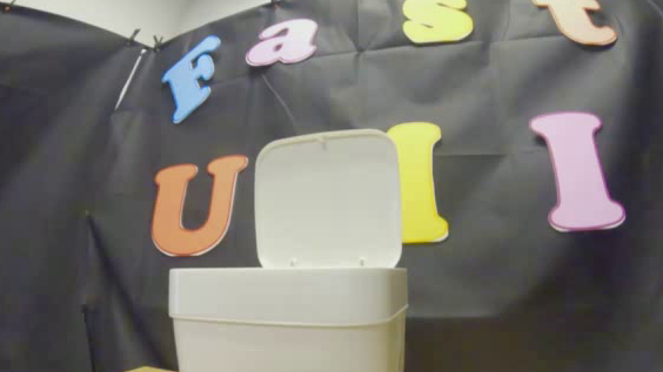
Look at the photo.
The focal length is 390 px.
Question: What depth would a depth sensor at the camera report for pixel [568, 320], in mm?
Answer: 579 millimeters

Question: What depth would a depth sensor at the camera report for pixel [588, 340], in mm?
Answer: 553 millimeters

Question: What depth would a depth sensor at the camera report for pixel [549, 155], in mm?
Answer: 686 millimeters

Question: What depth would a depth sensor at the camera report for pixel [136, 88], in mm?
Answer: 1260 millimeters

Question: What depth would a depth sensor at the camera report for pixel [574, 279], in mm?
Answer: 592 millimeters

